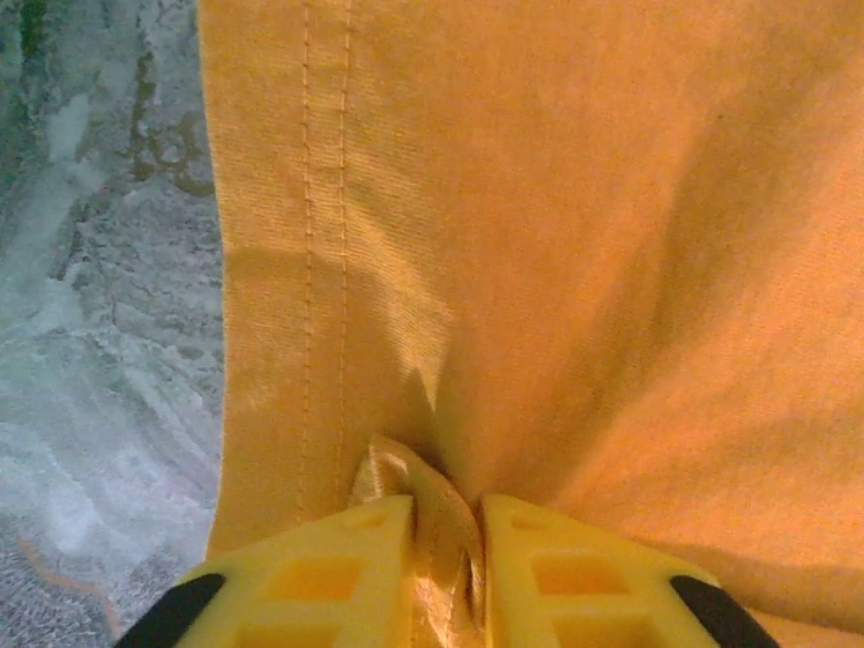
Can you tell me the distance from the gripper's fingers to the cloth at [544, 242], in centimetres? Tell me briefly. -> Right now, the cloth at [544, 242] is 5.1 cm from the gripper tips.
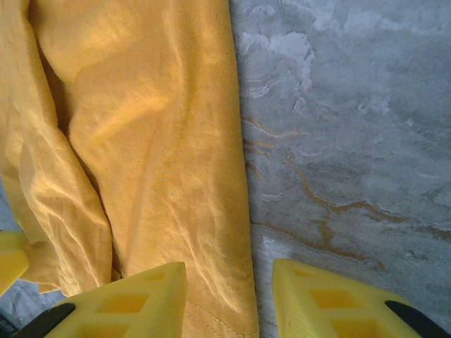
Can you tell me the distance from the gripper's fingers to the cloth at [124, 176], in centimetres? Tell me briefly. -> Right now, the cloth at [124, 176] is 7.8 cm from the gripper tips.
